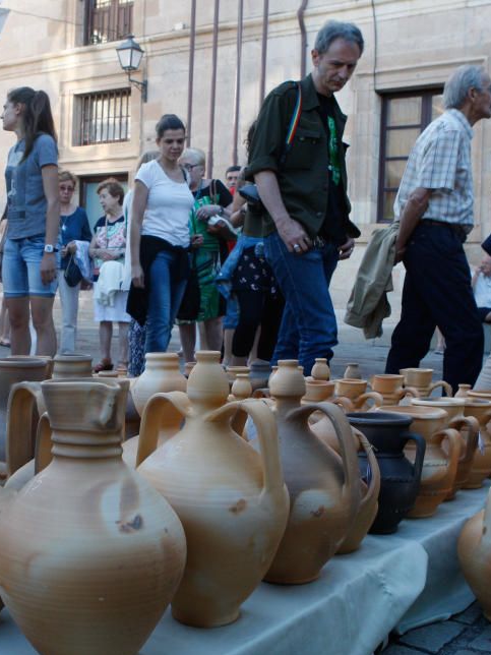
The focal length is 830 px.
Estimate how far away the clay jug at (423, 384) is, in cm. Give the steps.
Opposite edges: (403, 388), (450, 386)
True size: about 18.0 cm
Apparent size = sqrt((450 - 403)^2 + (388 - 386)^2) = 47 px
Depth = focal length * true size / apparent size = 830 * 18.0 / 47 = 317.9 cm
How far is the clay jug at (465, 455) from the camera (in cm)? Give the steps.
Opposite edges: (416, 397), (451, 498)
True size: about 34.2 cm
Apparent size = sqrt((451 - 416)^2 + (498 - 397)^2) = 107 px
Depth = focal length * true size / apparent size = 830 * 34.2 / 107 = 265.3 cm
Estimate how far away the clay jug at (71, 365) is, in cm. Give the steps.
Opposite edges: (52, 367), (92, 367)
True size: about 9.2 cm
Apparent size = 92 - 52 = 40 px
Depth = focal length * true size / apparent size = 830 * 9.2 / 40 = 190.9 cm
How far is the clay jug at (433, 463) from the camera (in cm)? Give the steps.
Opposite edges: (405, 405), (433, 515)
True size: about 33.5 cm
Apparent size = sqrt((433 - 405)^2 + (515 - 405)^2) = 114 px
Depth = focal length * true size / apparent size = 830 * 33.5 / 114 = 243.9 cm
